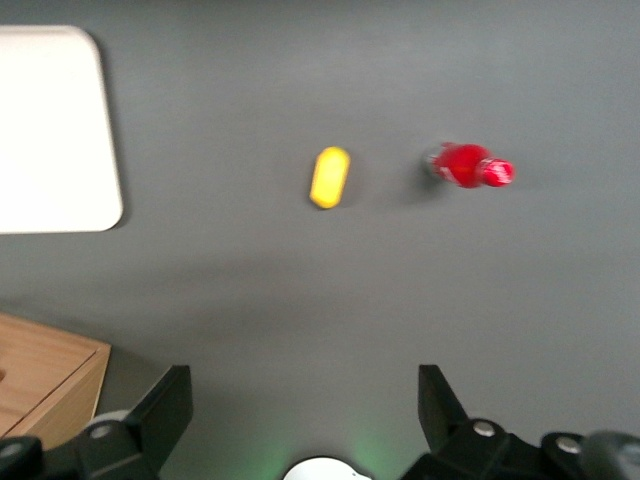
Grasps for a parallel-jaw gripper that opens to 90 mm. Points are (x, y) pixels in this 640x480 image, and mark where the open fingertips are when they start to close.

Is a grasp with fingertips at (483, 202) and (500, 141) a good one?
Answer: Yes

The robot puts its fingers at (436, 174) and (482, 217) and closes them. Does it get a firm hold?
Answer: No

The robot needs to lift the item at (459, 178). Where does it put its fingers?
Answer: [[475, 191], [504, 157]]

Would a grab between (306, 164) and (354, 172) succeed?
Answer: Yes

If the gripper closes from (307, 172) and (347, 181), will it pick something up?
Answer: Yes

